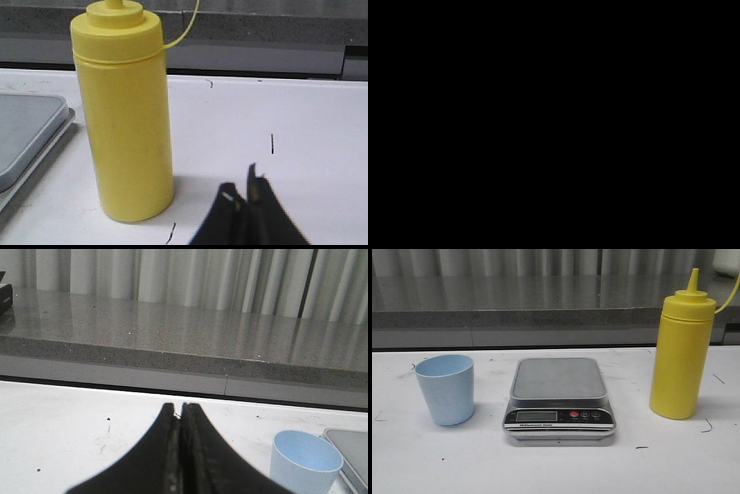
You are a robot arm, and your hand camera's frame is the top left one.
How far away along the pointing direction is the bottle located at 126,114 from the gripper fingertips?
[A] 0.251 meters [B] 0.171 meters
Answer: B
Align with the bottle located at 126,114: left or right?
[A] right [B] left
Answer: B
